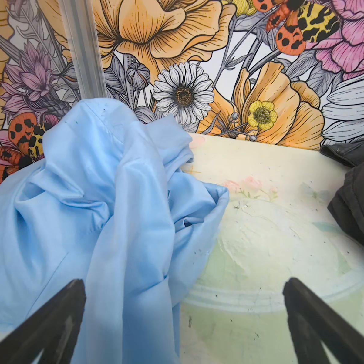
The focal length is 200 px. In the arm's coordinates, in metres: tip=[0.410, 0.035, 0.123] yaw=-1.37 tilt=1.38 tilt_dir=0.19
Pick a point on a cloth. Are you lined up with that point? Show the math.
Cloth: at (90, 204)
Going straight down, the gripper lands at: (179, 338)
Gap right in the picture ≈ -0.077 m
Gap up in the picture ≈ 0.083 m
Picture right, in the arm's axes = (cos(yaw), sin(yaw)) = (cos(-1.37), sin(-1.37)) = (0.199, -0.980)
Picture up, in the arm's axes = (-sin(yaw), cos(yaw)) = (0.980, 0.199)
Move = gap right · picture right + gap up · picture up = -0.077 · (0.199, -0.980) + 0.083 · (0.980, 0.199) = (0.066, 0.092) m
Goal = tip + move = (0.410, 0.035) + (0.066, 0.092) = (0.476, 0.127) m
Distance to move = √(0.066² + 0.092²) = 0.113 m
Lined up (within 0.02 m)? 0.113 ≥ 0.02, so no
